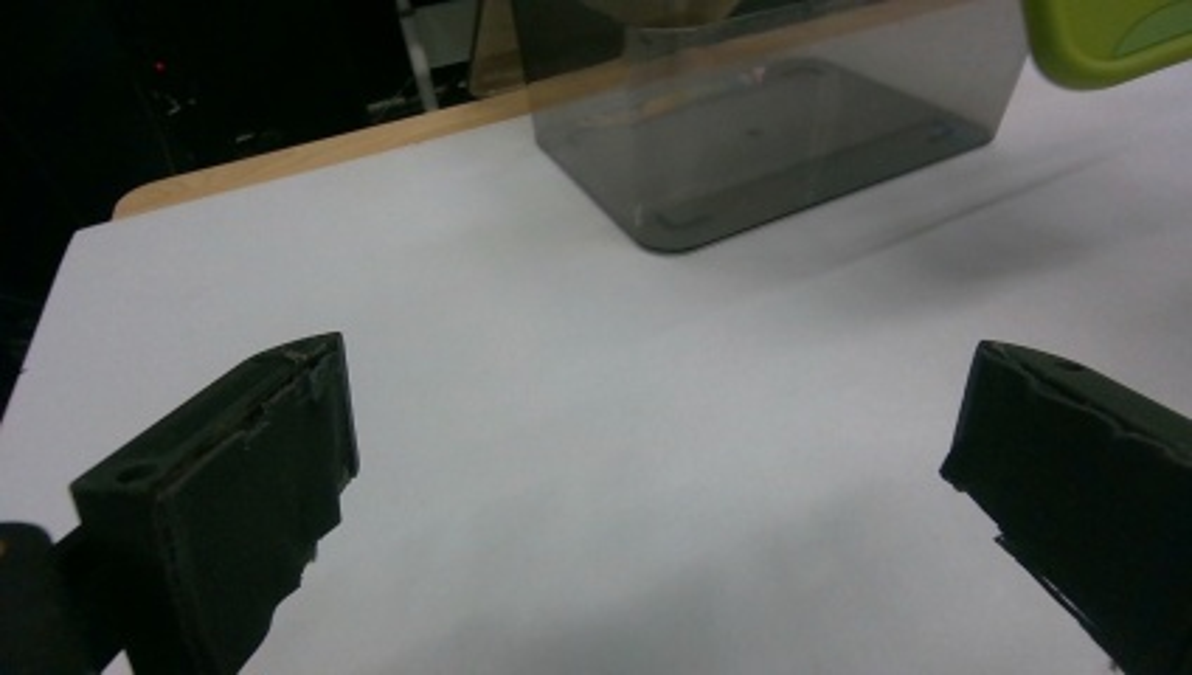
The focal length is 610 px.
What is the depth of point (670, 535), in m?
0.183
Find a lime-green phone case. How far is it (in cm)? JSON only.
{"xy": [1103, 40], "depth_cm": 15.5}
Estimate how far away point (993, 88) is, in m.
0.310
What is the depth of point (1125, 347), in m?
0.221
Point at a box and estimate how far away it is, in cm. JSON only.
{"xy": [726, 111], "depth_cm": 24.6}
